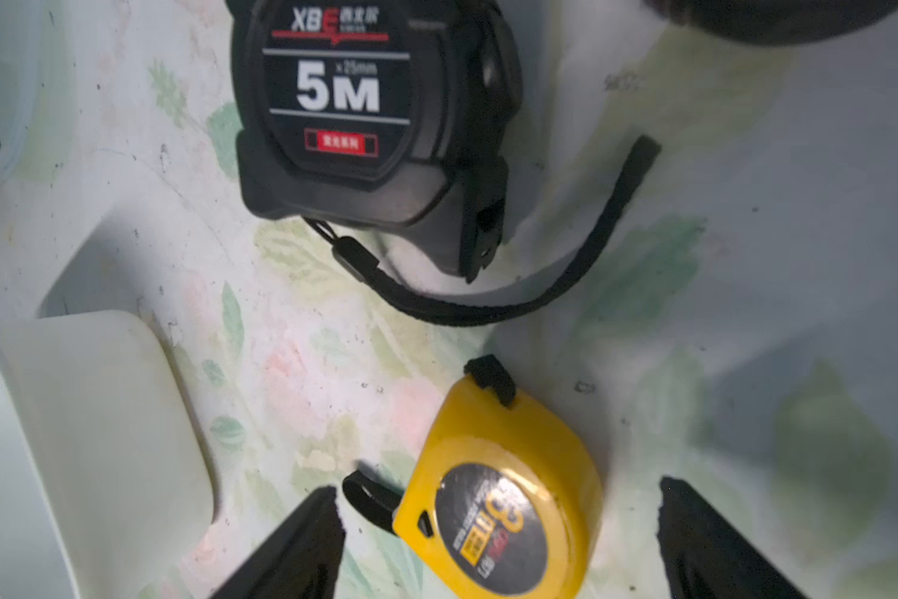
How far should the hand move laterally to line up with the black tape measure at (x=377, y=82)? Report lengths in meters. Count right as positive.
-0.025
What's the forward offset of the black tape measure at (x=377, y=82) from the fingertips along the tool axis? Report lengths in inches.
1.2
